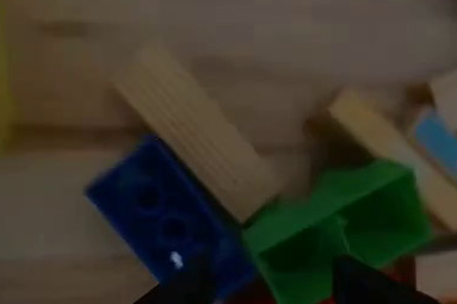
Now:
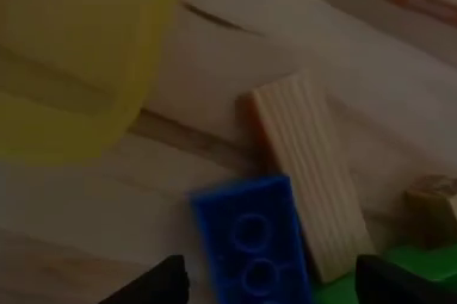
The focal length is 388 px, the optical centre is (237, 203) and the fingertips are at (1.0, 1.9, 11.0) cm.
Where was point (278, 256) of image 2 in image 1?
[179, 212]
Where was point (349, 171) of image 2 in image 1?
[228, 116]
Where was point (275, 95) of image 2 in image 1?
[132, 73]
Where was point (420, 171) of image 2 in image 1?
[318, 95]
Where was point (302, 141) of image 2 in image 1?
[172, 104]
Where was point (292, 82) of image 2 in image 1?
[141, 57]
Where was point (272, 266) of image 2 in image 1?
[180, 219]
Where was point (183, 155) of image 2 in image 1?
[77, 153]
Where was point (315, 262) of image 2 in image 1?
[225, 207]
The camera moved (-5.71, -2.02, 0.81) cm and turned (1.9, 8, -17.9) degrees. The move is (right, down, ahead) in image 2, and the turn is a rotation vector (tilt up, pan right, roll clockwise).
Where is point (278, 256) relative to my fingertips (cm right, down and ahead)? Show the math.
Match in image 1: (179, 212)
Lens distortion: small
Corrected for the turn = (179, 212) rotated by (-1.9, -8, 17.9) degrees = (121, 198)
Shift in x = 121 - 278 = -157 px
Pixels from centre = 121 - 237 = -116 px
Depth = (focal length × move right - pixels from centre × move ahead) / shift = (388 × (-5.71) - (-116) × 0.81) / (-157) = (-2215.48 - (-93.96)) / (-157) = -2121.52 / (-157) = 13.5 cm
Right of the camera = (x - centre x) × depth / focal length = (278 - 237) × 13.5 / 388 = 1.4 cm
Down from the camera = (y - centre y) × depth / focal length = (256 - 203) × 13.5 / 388 = 1.8 cm
From the fingertips = (right, down, depth) - fingertips = (1.4, 1.8, 13.5) - (1.0, 1.9, 11.0) = (0.4, -0.1, 2.5) cm
If I closed now, would that point be between the fingertips? no
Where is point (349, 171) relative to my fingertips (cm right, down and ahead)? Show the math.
Match in image 1: (228, 116)
Lens distortion: small
Corrected for the turn = (228, 116) rotated by (-1.9, -8, 17.9) degrees = (200, 122)
Shift in x = 200 - 349 = -149 px
Pixels from centre = 200 - 237 = -37 px
Depth = (focal length × move right - pixels from centre × move ahead) / shift = (388 × (-5.71) - (-37) × 0.81) / (-149) = (-2215.48 - (-29.97)) / (-149) = -2185.51 / (-149) = 14.7 cm
Right of the camera = (x - centre x) × depth / focal length = (349 - 237) × 14.7 / 388 = 4.2 cm
Down from the camera = (y - centre y) × depth / focal length = (171 - 203) × 14.7 / 388 = -1.2 cm
From the fingertips = (right, down, depth) - fingertips = (4.2, -1.2, 14.7) - (1.0, 1.9, 11.0) = (3.2, -3.1, 3.7) cm
If I closed now, would that point be between the fingertips? no
